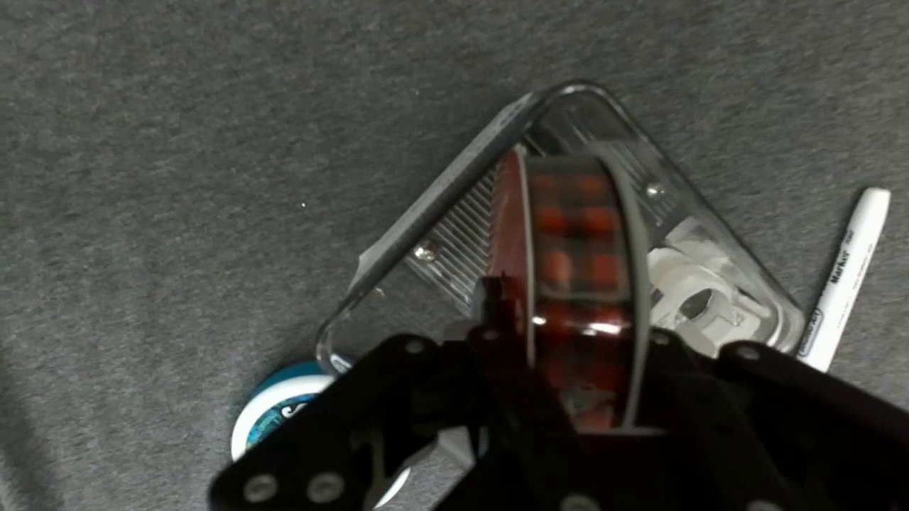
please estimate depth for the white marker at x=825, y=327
22.7 centimeters
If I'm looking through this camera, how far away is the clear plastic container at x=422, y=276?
21.6 centimeters
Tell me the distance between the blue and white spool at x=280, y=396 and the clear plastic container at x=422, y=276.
7.6 centimeters
